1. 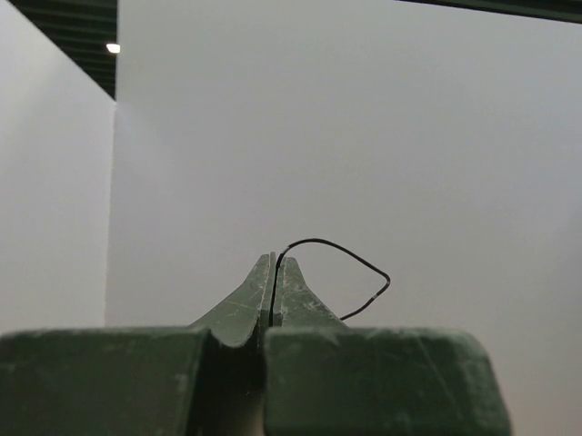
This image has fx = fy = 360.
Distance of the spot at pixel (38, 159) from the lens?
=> 511mm
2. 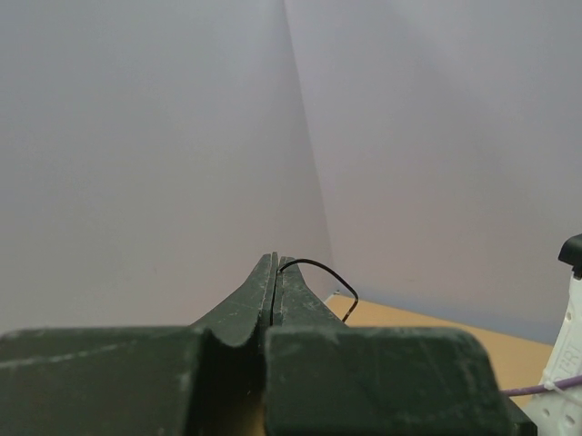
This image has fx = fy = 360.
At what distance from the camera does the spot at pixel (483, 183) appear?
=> 744mm
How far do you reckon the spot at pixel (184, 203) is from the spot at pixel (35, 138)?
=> 277mm
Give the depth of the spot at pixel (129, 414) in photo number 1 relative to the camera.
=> 30mm
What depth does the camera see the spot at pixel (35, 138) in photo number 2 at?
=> 550mm
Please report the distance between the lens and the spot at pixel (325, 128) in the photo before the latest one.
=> 759mm
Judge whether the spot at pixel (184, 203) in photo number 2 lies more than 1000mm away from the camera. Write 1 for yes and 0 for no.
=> 0
